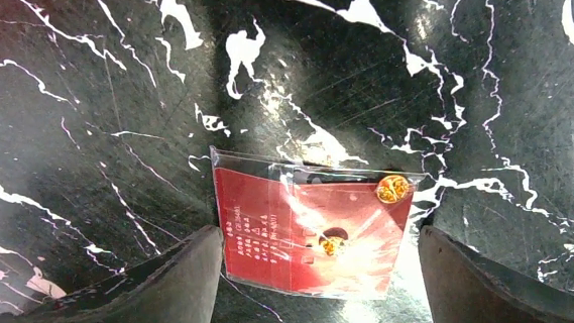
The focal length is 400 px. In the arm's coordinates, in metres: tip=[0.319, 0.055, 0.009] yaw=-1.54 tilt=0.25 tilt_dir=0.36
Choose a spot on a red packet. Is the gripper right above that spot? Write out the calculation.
Red packet: at (310, 230)
Where the gripper would land: (322, 237)
Gap right in the image ≈ -0.005 m
Gap up in the image ≈ 0.003 m
Image right, in the arm's axes = (cos(yaw), sin(yaw)) = (cos(-1.54), sin(-1.54)) = (0.031, -1.000)
Image up, in the arm's axes = (-sin(yaw), cos(yaw)) = (1.000, 0.031)
Move = gap right × image right + gap up × image up = -0.005 × (0.031, -1.000) + 0.003 × (1.000, 0.031) = (0.003, 0.005) m
New position = tip + move = (0.319, 0.055) + (0.003, 0.005) = (0.322, 0.060) m
Distance to move = √(0.003² + 0.005²) = 0.006 m
Lined up (within 0.02 m)? 0.006 < 0.02, so yes
